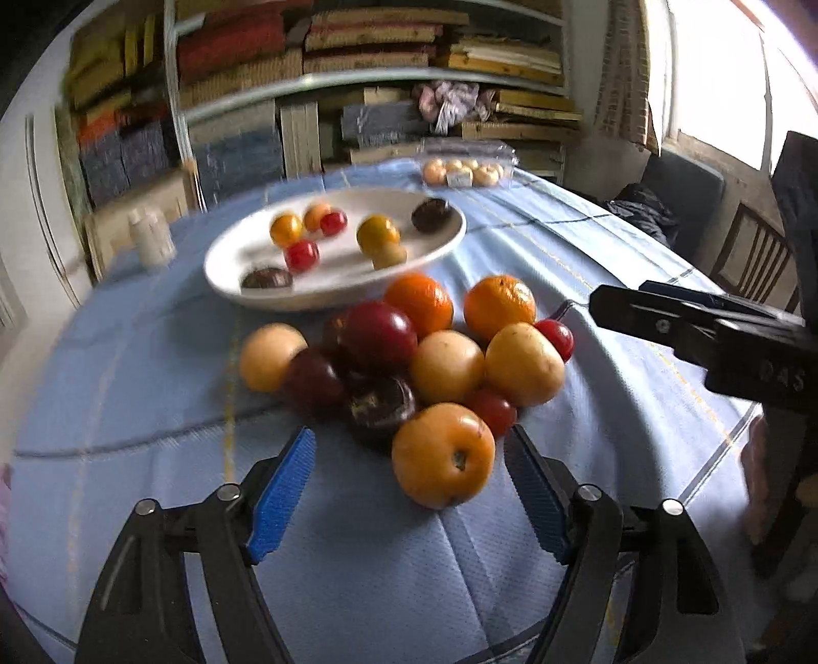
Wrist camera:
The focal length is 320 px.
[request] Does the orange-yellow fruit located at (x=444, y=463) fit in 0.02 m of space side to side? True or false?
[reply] false
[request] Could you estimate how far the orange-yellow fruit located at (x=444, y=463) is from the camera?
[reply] 0.112 m
